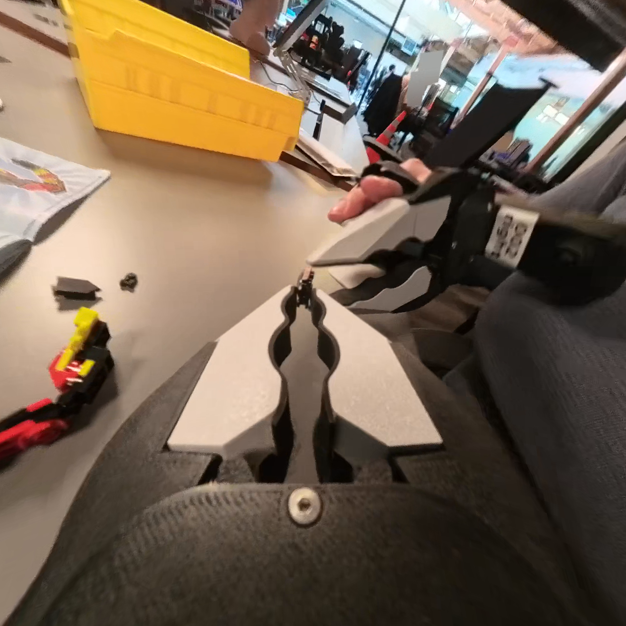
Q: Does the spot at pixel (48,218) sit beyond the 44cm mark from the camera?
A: no
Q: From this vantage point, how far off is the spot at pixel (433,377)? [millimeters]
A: 83mm
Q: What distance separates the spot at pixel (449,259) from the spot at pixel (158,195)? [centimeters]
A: 29.5cm
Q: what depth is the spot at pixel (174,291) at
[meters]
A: 0.218m
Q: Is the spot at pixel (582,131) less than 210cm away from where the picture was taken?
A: no
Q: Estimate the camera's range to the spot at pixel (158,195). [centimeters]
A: 29.7cm
